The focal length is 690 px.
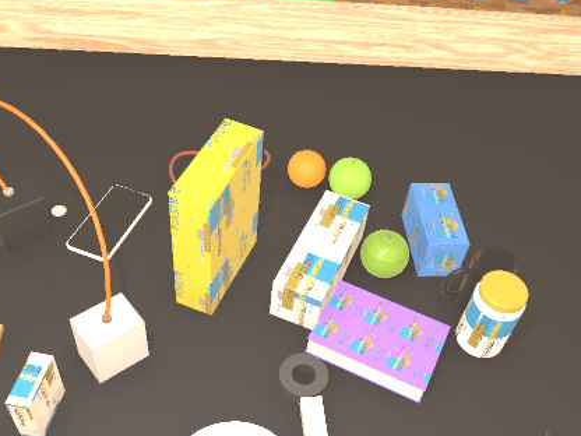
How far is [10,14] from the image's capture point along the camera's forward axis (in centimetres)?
132.5

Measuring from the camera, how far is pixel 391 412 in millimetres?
892

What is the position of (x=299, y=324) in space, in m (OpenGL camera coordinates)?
(0.014, -0.154, -0.976)

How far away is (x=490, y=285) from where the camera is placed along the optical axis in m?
0.897

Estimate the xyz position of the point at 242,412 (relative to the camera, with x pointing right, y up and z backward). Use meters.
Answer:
(-0.062, -0.252, -0.876)

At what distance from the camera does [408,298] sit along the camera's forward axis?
3.368 ft

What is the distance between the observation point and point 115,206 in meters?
1.096

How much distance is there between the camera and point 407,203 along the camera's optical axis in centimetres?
111.3

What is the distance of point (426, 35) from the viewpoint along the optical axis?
55.01 inches

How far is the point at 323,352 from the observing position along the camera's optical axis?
0.931 meters

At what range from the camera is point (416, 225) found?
106.1 centimetres

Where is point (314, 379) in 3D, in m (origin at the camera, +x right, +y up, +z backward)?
(0.033, -0.214, -0.897)
